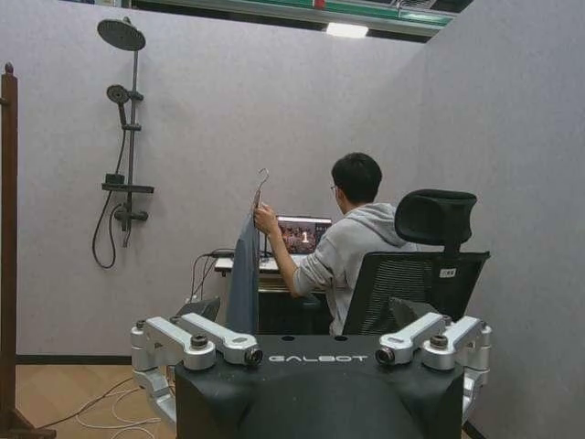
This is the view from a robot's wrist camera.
1. The lit laptop screen at pixel x=303, y=234 — depth (m)? Leave out the unit.
2.11
2. Is the separation between the point at x=333, y=135 and the camera under 1m? Write 1 for yes and 0 for no.
0
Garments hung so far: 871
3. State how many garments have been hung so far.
871 garments have been hung so far.
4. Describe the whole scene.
A person with dark hair sits facing away at a desk in a pale-walled room, holding a dark garment on a hanger near a lit screen. A black shower set is mounted on the wall to the left, and a black mesh office chair stands to the right. In the foreground is a black robot body marked GALBOT, with silver jointed parts on both sides.
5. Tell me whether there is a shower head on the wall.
Yes, there is.
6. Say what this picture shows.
A person in a grey hoodie sits at a desk with a lit screen, holding up a dark garment on a hanger, with part of a robot in the foreground.
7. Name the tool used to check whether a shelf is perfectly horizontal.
A spirit level is used to check whether a shelf is horizontal.
